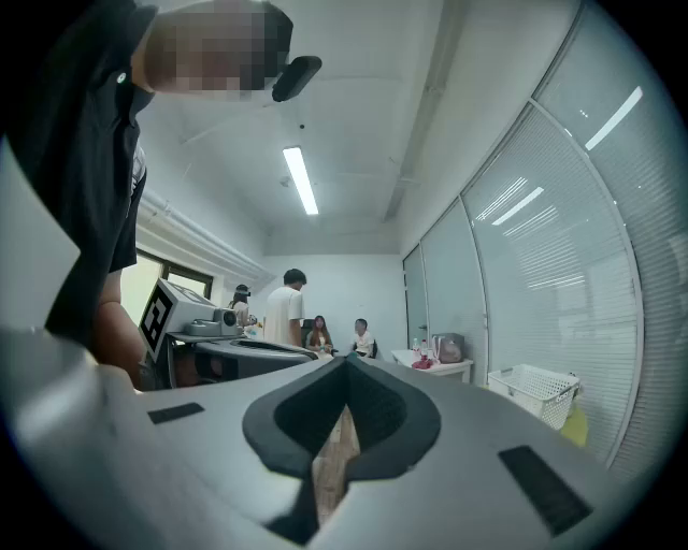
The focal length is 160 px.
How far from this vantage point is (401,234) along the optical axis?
10.577 feet

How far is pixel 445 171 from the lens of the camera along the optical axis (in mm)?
1556

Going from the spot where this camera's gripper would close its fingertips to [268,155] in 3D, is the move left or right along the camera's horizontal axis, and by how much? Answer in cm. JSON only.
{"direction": "left", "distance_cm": 113.9}

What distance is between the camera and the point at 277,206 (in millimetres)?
3011

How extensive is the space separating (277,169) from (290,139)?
0.580m

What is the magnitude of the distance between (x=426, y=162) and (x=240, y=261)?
317.2 centimetres

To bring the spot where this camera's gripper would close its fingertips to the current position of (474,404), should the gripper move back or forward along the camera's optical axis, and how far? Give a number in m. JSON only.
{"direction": "back", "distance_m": 0.060}

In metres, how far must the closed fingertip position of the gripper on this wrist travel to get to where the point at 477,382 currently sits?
1.744

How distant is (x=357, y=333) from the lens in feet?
8.891

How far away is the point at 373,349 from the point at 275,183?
131.15 inches

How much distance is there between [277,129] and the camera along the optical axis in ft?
5.216

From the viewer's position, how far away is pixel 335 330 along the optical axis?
295.0 centimetres

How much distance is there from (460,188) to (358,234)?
2.300m

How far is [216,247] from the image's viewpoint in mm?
1751

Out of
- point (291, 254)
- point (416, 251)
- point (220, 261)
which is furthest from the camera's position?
point (291, 254)

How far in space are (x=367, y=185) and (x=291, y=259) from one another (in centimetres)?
209.5

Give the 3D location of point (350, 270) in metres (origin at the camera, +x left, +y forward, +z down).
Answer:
(-0.096, 3.243, -0.083)

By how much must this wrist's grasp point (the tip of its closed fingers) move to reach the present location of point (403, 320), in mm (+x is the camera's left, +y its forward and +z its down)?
(-1118, 2869, 847)

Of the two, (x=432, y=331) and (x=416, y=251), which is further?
(x=416, y=251)

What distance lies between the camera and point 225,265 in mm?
2210

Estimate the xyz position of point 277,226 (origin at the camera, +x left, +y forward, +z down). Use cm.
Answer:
(160.7, 356.3, -113.5)

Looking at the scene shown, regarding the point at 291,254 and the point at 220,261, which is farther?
the point at 291,254

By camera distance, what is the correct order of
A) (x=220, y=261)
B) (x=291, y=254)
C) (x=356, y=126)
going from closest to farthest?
(x=356, y=126) < (x=220, y=261) < (x=291, y=254)

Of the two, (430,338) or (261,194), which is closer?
(430,338)

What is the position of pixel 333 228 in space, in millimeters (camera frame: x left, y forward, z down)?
(276, 3503, -1021)

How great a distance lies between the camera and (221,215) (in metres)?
2.139

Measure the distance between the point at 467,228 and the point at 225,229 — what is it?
10.801 feet
